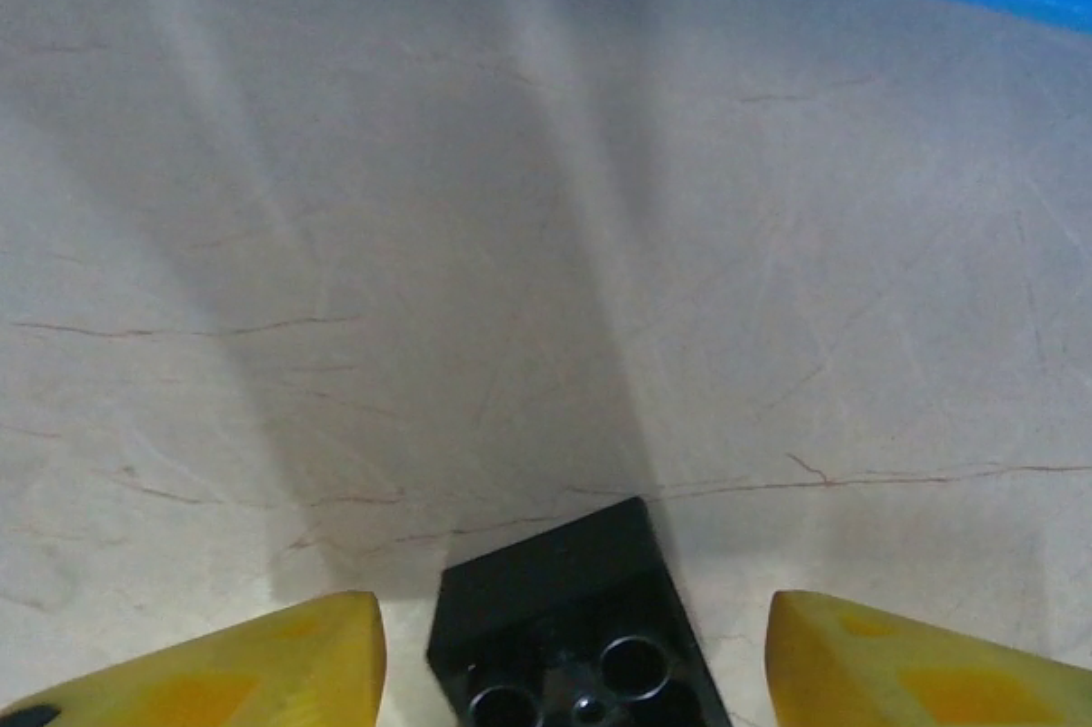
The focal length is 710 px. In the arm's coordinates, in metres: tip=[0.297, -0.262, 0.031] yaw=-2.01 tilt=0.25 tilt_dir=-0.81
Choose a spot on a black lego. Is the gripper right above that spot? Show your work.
Black lego: at (570, 621)
Where the gripper would land: (574, 631)
Offset right in the image ≈ -0.001 m
Offset up in the image ≈ 0.006 m
Image right, in the arm's axes = (cos(yaw), sin(yaw)) = (cos(-2.01), sin(-2.01)) = (-0.425, -0.905)
Image up, in the arm's axes = (-sin(yaw), cos(yaw)) = (0.905, -0.425)
Move = offset right * image right + offset up * image up = -0.001 * (-0.425, -0.905) + 0.006 * (0.905, -0.425) = (0.006, -0.002) m
New position = tip + move = (0.297, -0.262) + (0.006, -0.002) = (0.303, -0.264) m
Length of the move = sqrt(0.006^2 + (-0.002)^2) = 0.006 m
Lined up (within 0.02 m)? 0.006 < 0.02, so yes
